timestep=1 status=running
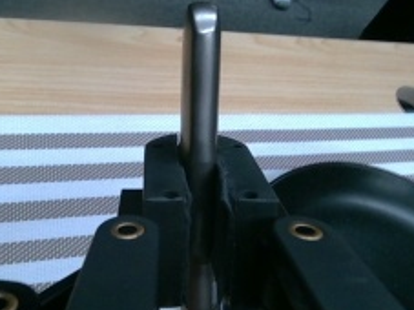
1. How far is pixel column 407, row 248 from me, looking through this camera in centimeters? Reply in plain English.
The camera is 27.0 centimetres from pixel column 407, row 248.
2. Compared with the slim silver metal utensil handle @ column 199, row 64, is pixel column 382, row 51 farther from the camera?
Yep.
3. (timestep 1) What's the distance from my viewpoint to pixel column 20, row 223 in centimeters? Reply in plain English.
Roughly 19.8 centimetres from the viewpoint.
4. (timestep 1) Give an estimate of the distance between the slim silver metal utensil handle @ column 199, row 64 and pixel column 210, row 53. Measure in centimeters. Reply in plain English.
Estimated: 0.3 centimetres.
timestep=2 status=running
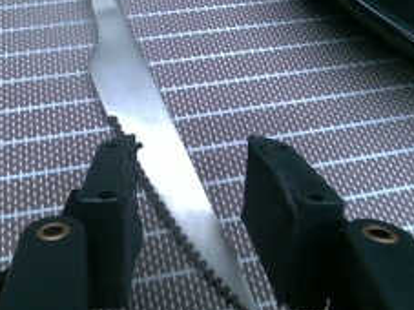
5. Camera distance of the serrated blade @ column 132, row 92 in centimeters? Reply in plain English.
13.8 centimetres.
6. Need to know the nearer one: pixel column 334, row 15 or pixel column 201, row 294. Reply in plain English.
Pixel column 201, row 294, I think.
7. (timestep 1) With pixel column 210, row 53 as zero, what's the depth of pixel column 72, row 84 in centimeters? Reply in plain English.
by 17.4 centimetres
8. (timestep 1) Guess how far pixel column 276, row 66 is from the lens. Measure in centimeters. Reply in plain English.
Roughly 34.7 centimetres from the viewpoint.
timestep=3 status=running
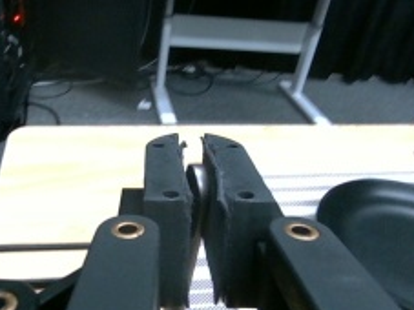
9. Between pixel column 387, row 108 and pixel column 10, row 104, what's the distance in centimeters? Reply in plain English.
Around 190.6 centimetres, point to point.
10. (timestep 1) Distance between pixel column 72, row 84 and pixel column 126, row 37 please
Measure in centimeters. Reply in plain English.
I'd say 6.9 centimetres.
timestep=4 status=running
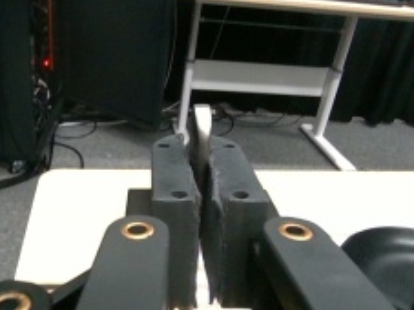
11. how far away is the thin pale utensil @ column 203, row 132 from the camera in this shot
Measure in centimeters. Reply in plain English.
The camera is 10.0 centimetres from the thin pale utensil @ column 203, row 132.
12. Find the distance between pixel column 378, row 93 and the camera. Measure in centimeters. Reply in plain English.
The depth is 241.0 centimetres.
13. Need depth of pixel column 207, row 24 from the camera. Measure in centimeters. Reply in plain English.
That's 194.9 centimetres.
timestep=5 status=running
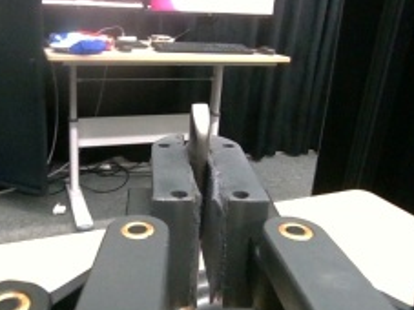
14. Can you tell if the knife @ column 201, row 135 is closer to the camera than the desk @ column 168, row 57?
Yep.
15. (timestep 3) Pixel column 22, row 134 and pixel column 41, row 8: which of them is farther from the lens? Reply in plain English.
Pixel column 41, row 8 is farther.
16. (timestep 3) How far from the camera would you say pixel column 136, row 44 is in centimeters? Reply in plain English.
Close to 157.6 centimetres.
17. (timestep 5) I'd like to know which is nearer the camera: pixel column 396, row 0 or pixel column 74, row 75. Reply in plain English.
It looks like pixel column 396, row 0 is nearer.
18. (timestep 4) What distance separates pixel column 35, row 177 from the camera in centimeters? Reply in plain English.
146.8 centimetres.
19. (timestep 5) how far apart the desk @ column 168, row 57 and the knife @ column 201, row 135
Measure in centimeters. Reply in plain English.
Somewhere around 144.3 centimetres.
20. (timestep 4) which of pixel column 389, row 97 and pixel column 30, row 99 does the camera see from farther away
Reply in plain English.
Pixel column 389, row 97.
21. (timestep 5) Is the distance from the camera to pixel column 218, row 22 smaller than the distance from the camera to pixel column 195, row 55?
Nope.
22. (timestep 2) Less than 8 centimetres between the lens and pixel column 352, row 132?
Nope.
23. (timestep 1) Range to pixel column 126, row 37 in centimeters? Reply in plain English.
Close to 30.4 centimetres.
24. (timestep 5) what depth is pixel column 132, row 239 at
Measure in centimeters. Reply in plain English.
The camera is 6.7 centimetres from pixel column 132, row 239.
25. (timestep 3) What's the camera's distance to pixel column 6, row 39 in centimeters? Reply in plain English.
Looks like 149.8 centimetres.
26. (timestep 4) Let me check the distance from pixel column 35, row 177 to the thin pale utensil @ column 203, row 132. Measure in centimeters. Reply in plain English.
Looks like 152.5 centimetres.
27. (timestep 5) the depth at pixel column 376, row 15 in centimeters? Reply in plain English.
143.9 centimetres, roughly.
